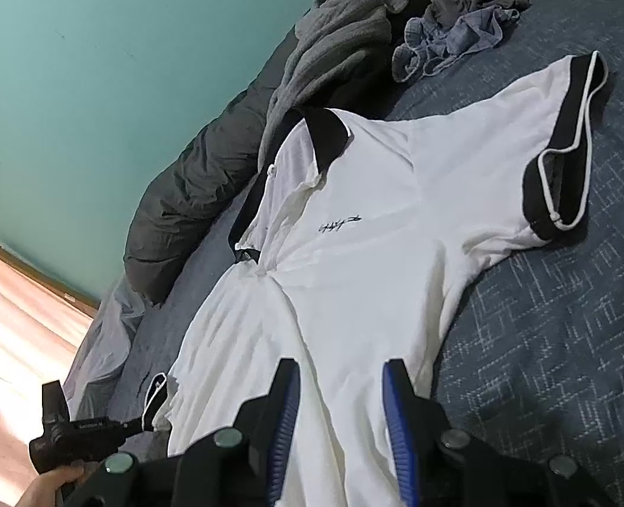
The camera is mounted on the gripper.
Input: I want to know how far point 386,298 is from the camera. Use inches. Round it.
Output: 9 in
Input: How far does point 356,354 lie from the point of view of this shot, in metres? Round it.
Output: 0.23 m
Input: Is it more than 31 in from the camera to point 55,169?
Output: yes
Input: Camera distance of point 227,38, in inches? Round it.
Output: 38 in
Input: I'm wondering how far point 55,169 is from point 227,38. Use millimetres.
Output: 982 mm
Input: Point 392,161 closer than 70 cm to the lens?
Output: yes
